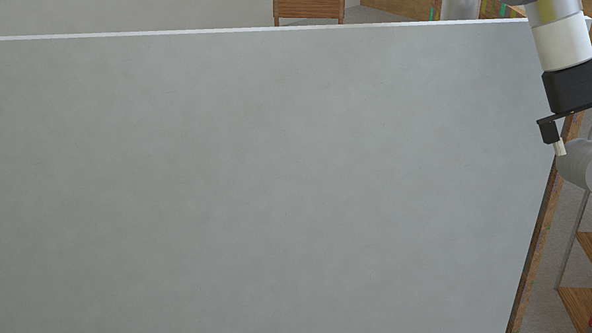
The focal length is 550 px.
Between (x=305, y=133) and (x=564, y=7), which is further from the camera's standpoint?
(x=305, y=133)

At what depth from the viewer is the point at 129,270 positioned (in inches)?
44.98

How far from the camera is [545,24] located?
753 mm

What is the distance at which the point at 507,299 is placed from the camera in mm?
1311

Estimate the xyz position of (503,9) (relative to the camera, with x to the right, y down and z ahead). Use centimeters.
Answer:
(49.6, -37.6, 132.0)

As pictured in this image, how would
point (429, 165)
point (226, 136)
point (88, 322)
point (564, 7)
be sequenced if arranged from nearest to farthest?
1. point (564, 7)
2. point (226, 136)
3. point (429, 165)
4. point (88, 322)

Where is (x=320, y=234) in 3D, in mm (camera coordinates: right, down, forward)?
(50, 141, 1147)

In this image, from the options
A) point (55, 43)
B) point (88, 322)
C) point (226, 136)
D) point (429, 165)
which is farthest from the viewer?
point (88, 322)

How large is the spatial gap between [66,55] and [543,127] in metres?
0.75

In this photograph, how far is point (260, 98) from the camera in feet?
3.19

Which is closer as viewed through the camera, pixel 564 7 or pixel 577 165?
pixel 564 7

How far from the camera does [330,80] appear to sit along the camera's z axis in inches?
38.21

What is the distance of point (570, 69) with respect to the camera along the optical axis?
767 millimetres

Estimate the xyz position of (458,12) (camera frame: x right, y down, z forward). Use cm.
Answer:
(29.8, -28.4, 101.4)

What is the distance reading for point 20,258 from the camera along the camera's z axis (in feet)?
3.60

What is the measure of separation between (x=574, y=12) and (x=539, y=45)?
60 millimetres

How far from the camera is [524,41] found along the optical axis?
97.3 cm

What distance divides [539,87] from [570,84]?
0.864ft

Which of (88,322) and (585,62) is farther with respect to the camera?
(88,322)

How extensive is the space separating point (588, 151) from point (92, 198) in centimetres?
84.6

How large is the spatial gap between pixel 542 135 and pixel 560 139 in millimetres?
24

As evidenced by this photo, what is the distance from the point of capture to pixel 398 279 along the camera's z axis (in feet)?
4.06

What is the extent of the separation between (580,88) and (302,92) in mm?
439
